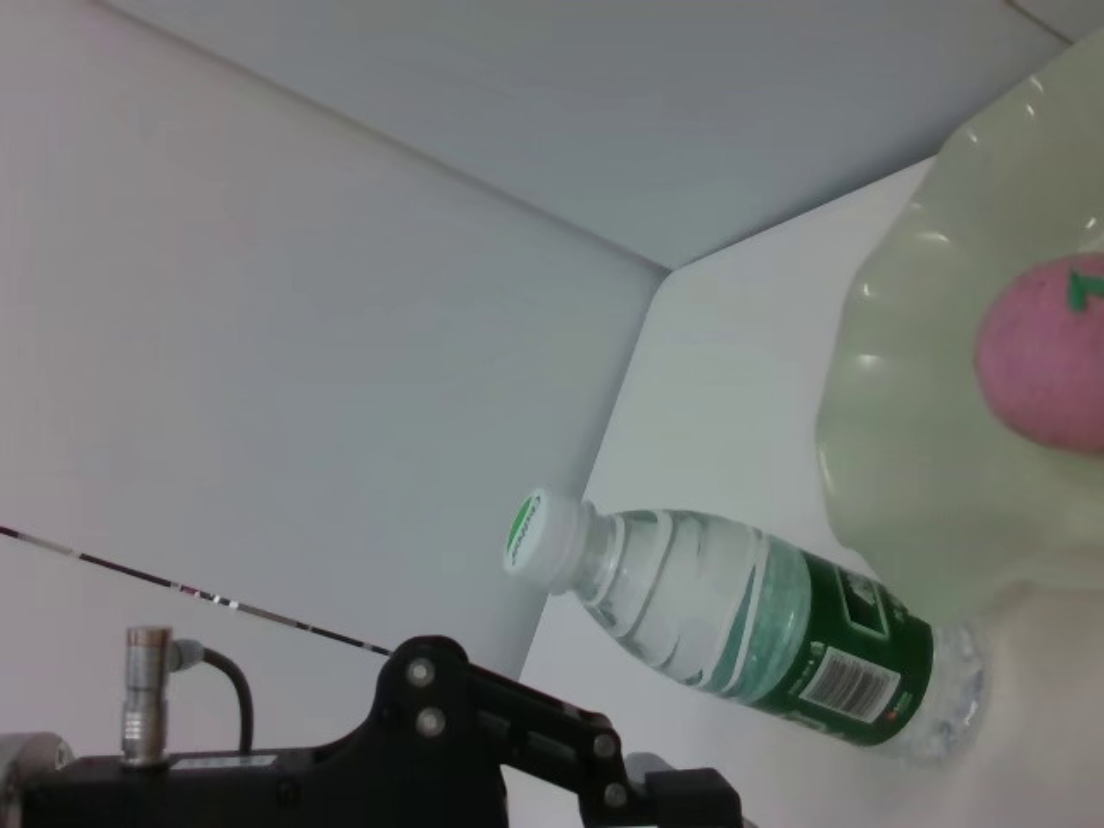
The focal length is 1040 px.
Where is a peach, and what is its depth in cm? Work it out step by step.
Pixel: (1042, 354)
Endpoints: (1039, 266), (1039, 442)
Apparent size = 442 - 266 = 176 px
Physical size ≈ 5.9 cm
Distance from the camera = focal length · physical size / apparent size = 1040 · 5.9 / 176 = 34.9 cm
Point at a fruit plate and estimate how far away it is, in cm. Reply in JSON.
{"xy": [915, 432], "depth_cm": 42.5}
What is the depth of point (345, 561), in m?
0.774
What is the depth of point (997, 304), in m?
0.363
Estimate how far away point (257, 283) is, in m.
0.749
